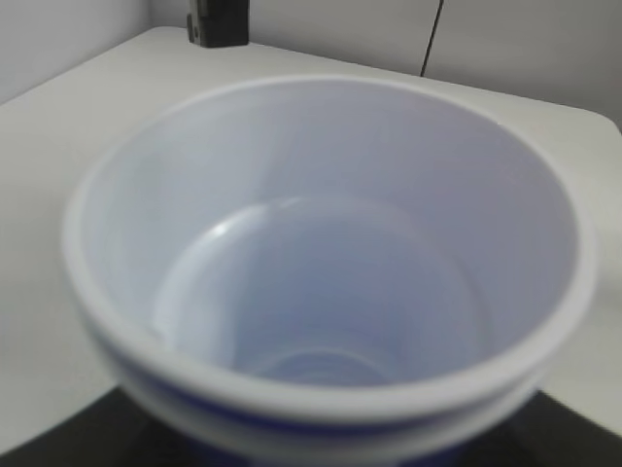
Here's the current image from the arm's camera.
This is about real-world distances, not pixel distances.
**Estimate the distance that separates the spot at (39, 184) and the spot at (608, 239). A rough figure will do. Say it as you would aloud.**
forty centimetres

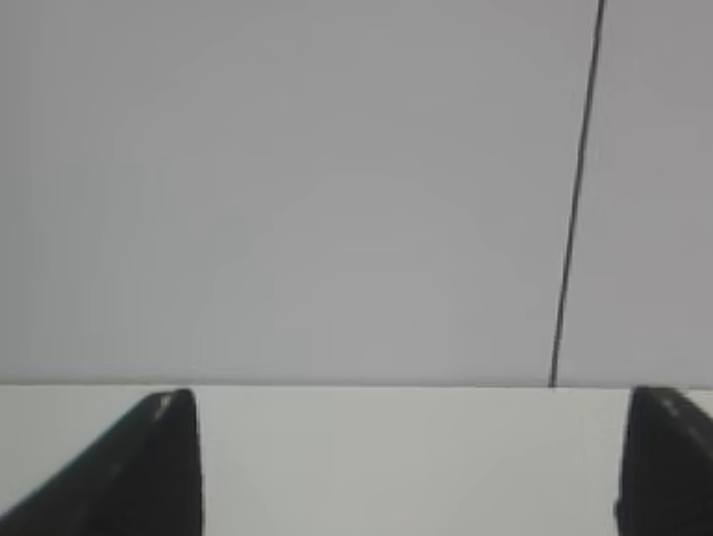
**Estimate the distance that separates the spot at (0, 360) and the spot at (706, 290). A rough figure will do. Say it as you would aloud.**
forty-one centimetres

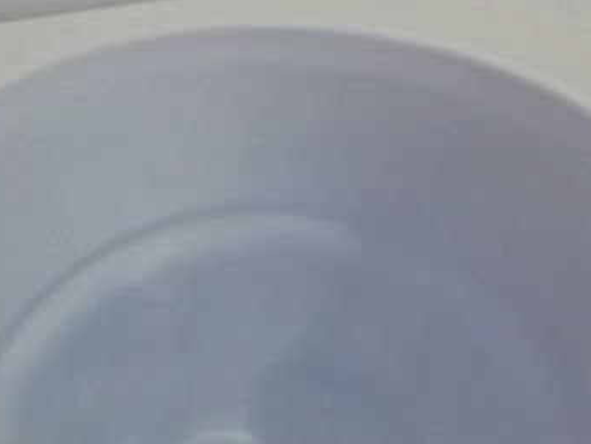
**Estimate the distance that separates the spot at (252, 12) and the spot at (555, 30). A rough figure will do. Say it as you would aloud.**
ten centimetres

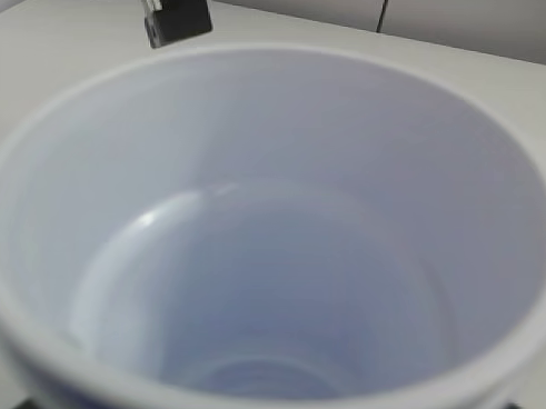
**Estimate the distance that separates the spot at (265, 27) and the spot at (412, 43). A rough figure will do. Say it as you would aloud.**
fifteen centimetres

